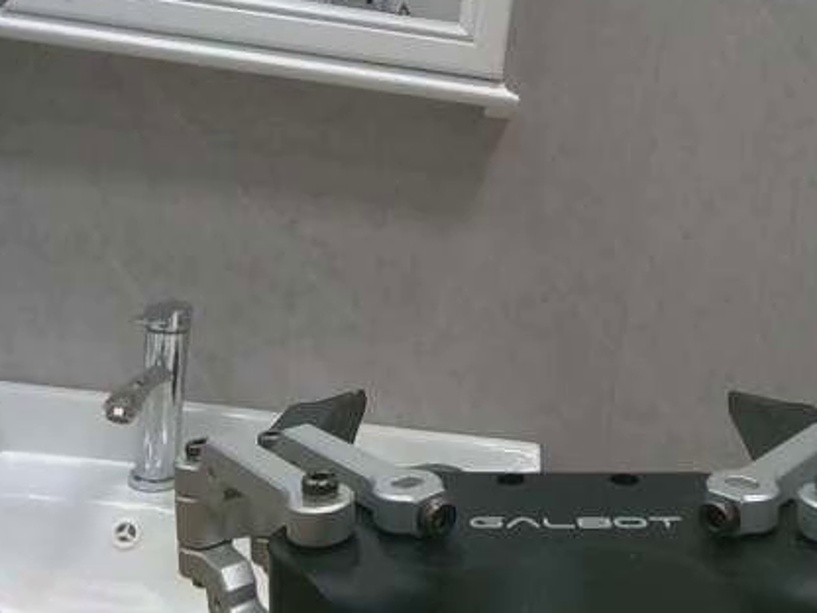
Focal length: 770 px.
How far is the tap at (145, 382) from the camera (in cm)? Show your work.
Real span ~ 19.0 cm
Edges: (136, 488), (153, 306)
Span in the image = sqrt((153 - 136)**2 + (488 - 306)**2) = 183 px
Depth = focal length * real span / span in the image = 770 * 19.0 / 183 = 79.9 cm
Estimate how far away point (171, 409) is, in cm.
76.8
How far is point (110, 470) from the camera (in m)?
0.787
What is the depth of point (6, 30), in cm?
69.9
